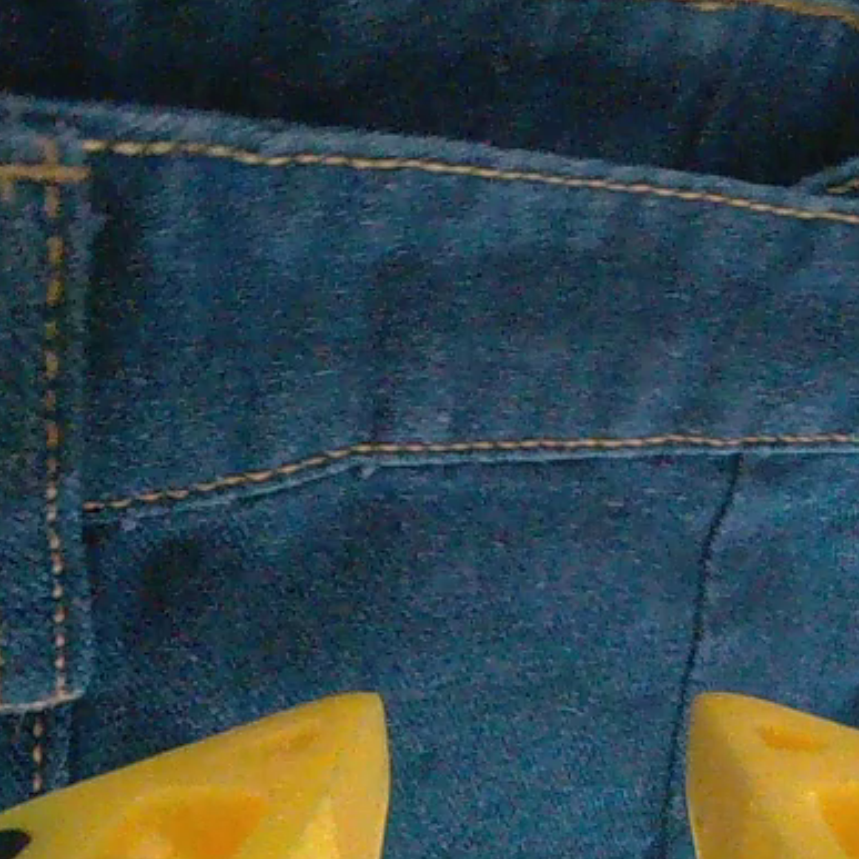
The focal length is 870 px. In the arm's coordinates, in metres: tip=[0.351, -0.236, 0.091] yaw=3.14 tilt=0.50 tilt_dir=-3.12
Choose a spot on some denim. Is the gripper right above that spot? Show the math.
Denim: at (398, 156)
Spot straight below the gripper: (398, 545)
Gap right in the picture ≈ 0.002 m
Gap up in the picture ≈ 0.056 m
Picture right, in the arm's axes = (cos(yaw), sin(yaw)) = (cos(3.14), sin(3.14)) = (-1.000, 0.002)
Picture up, in the arm's axes = (-sin(yaw), cos(yaw)) = (-0.002, -1.000)
Move = gap right × picture right + gap up × picture up = 0.002 × (-1.000, 0.002) + 0.056 × (-0.002, -1.000) = (-0.002, -0.056) m
Target = tip + move = (0.351, -0.236) + (-0.002, -0.056) = (0.349, -0.292) m
Length of the move = √((-0.002)² + (-0.056)²) = 0.056 m
Lined up (within 0.02 m)? 0.056 ≥ 0.02, so no
